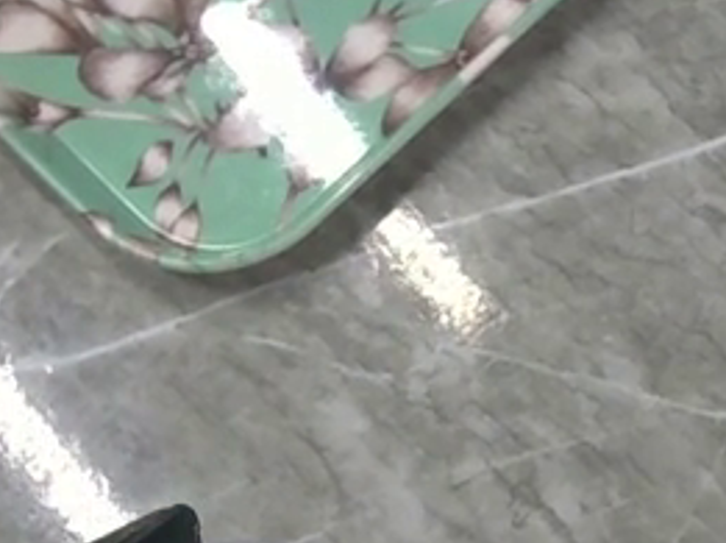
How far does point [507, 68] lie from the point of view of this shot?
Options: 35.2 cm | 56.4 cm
35.2 cm
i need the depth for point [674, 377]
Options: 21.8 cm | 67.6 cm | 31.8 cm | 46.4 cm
31.8 cm
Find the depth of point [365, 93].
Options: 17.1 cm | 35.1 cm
35.1 cm
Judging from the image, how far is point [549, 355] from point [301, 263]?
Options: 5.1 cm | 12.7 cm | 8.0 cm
8.0 cm
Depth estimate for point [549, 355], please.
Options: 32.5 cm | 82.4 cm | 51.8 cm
32.5 cm
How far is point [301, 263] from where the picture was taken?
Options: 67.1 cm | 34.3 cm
34.3 cm
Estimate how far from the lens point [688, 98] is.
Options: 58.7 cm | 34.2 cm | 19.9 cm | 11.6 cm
34.2 cm
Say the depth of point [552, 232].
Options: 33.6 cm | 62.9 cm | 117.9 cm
33.6 cm
